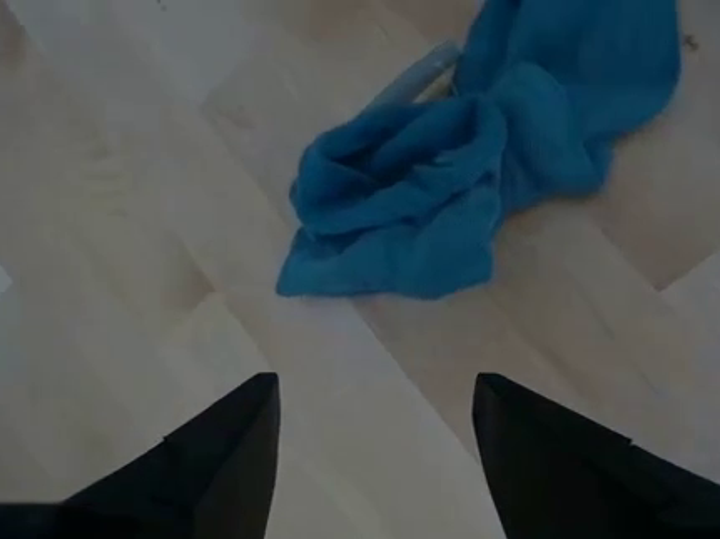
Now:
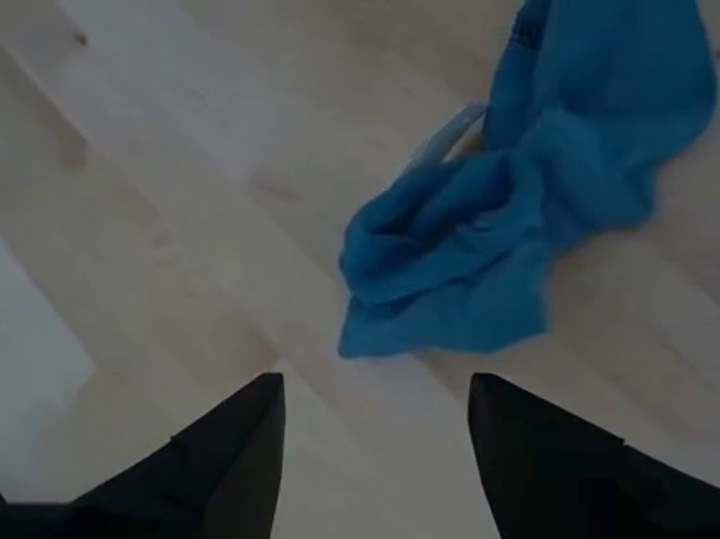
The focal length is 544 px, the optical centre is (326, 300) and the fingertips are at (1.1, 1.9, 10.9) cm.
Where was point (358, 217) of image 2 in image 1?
[317, 143]
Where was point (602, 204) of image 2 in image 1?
[558, 165]
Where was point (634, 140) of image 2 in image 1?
[597, 109]
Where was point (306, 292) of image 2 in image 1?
[250, 226]
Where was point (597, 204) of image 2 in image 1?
[553, 164]
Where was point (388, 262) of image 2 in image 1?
[340, 194]
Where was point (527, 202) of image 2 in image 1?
[489, 145]
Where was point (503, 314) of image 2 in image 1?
[449, 259]
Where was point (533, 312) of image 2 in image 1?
[479, 260]
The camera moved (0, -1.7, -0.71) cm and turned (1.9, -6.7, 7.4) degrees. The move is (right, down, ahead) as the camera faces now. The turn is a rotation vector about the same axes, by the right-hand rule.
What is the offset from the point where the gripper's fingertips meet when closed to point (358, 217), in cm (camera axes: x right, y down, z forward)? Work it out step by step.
In image 1: (317, 143)
Lens distortion: small
With the camera's turn undone = (317, 143) rotated by (-1.9, 6.7, -7.4) degrees = (361, 160)
Disparity in y = 160 - 217 = -57 px
Pixels from centre = 160 - 300 = -140 px
Depth = (focal length · move down - pixels from centre · move ahead) / disparity = (544 · (-1.7) - (-140) · (-0.71)) / (-57) = (-924.8 - 99.4) / (-57) = -1024.2 / (-57) = 18.0 cm
Right of the camera = (x - centre x) · depth / focal length = (358 - 326) · 18.0 / 544 = 1.1 cm
Down from the camera = (y - centre y) · depth / focal length = (217 - 300) · 18.0 / 544 = -2.7 cm
Offset = (right, down, depth) - fingertips = (1.1, -2.7, 18.0) - (1.1, 1.9, 10.9) = (0.0, -4.6, 7.1) cm
Between the fingers? no
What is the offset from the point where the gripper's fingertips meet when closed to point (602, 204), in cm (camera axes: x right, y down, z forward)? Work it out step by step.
In image 1: (558, 165)
Lens distortion: small
With the camera's turn undone = (558, 165) rotated by (-1.9, 6.7, -7.4) degrees = (615, 143)
Disparity in y = 143 - 204 = -61 px
Pixels from centre = 143 - 300 = -157 px
Depth = (focal length · move down - pixels from centre · move ahead) / disparity = (544 · (-1.7) - (-157) · (-0.71)) / (-61) = (-924.8 - 111.47) / (-61) = -1036.27 / (-61) = 17.0 cm
Right of the camera = (x - centre x) · depth / focal length = (602 - 326) · 17.0 / 544 = 8.6 cm
Down from the camera = (y - centre y) · depth / focal length = (204 - 300) · 17.0 / 544 = -3.0 cm
Offset = (right, down, depth) - fingertips = (8.6, -3.0, 17.0) - (1.1, 1.9, 10.9) = (7.5, -4.9, 6.1) cm
Between the fingers? no
